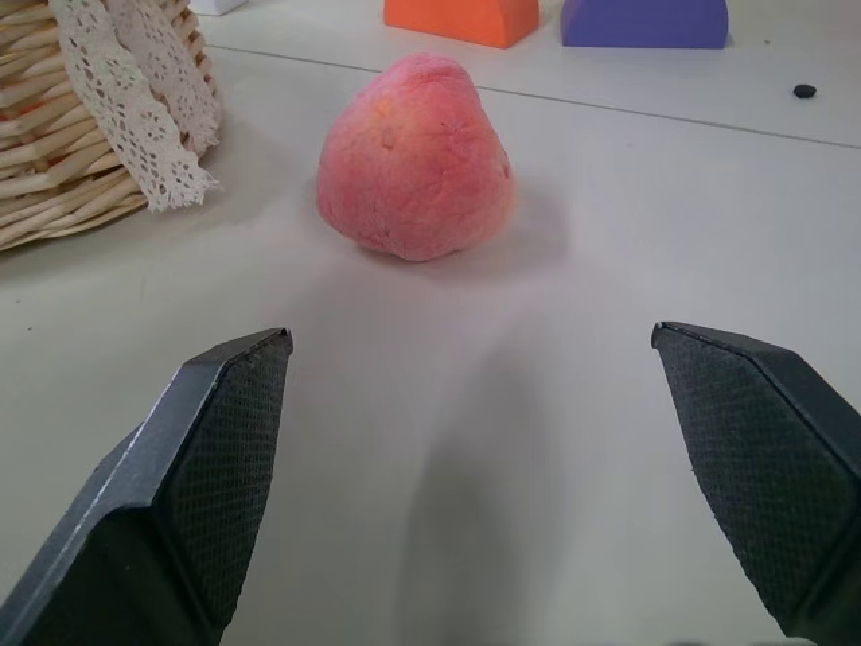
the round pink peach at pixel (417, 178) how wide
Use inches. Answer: 2.5 in.
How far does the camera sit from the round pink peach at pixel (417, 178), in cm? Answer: 16.0 cm.
